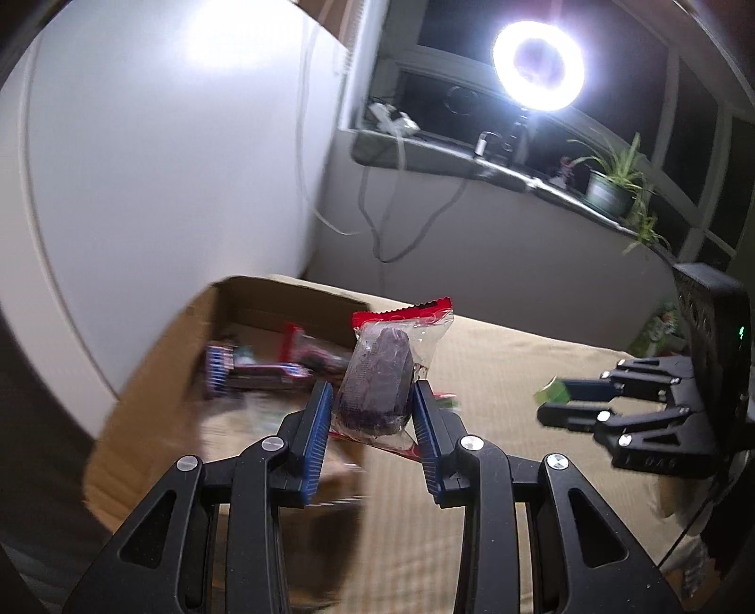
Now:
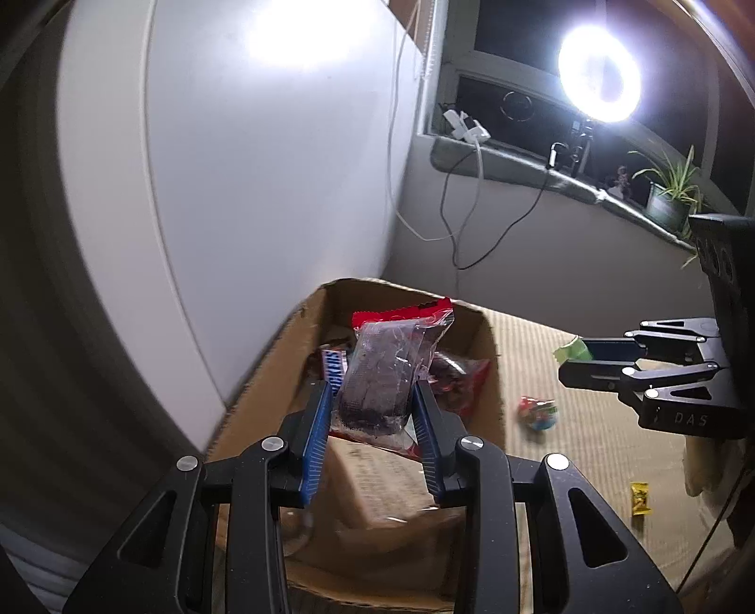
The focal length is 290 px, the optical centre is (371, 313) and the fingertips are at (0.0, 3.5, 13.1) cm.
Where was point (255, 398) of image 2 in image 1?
[142, 391]
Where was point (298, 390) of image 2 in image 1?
[191, 385]
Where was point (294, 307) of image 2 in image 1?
[181, 306]
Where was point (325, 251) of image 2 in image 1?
[222, 247]
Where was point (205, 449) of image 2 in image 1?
[100, 436]
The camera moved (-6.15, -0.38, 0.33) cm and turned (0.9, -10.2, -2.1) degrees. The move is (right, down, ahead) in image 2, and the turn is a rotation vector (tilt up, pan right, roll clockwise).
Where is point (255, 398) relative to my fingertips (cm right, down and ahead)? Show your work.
In image 1: (142, 391)
Lens distortion: too large to triangulate
Depth by eye ≈ 17.9 cm
Right of the camera ≈ -7.9 cm
Down from the camera ≈ 5.7 cm
From the fingertips = (right, down, depth) − fingertips = (-7.9, 5.7, 17.9) − (0.0, 3.5, 13.1) = (-7.9, 2.2, 4.8) cm
Between the fingers? no
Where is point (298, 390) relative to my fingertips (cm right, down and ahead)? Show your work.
In image 1: (191, 385)
Lens distortion: too large to triangulate
Depth by eye ≈ 24.6 cm
Right of the camera ≈ -6.5 cm
Down from the camera ≈ 6.9 cm
From the fingertips = (right, down, depth) − fingertips = (-6.5, 6.9, 24.6) − (0.0, 3.5, 13.1) = (-6.5, 3.4, 11.5) cm
Between the fingers? no
